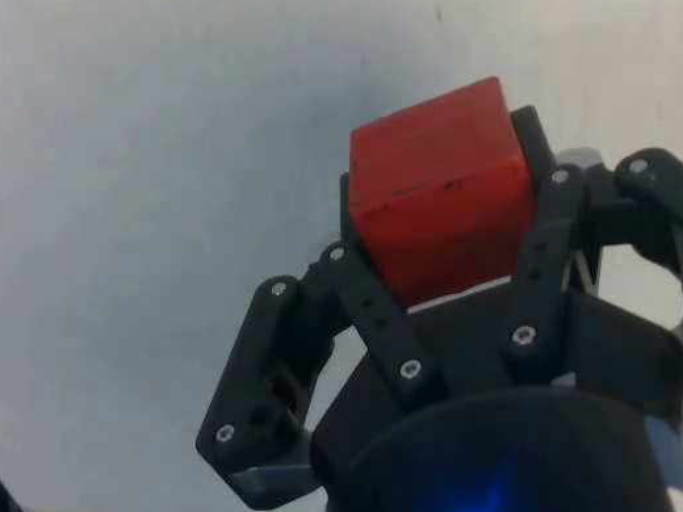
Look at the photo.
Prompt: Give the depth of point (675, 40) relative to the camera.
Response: 0.33 m

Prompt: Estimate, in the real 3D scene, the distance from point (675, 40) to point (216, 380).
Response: 0.30 m

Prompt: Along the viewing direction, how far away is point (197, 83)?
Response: 0.35 m

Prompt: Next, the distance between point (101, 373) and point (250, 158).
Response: 0.18 m

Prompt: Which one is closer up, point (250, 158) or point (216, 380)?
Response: Point (250, 158)

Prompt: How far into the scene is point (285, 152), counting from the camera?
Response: 0.37 m

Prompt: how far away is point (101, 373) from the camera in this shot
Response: 0.48 m

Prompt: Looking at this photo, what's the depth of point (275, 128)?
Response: 0.36 m

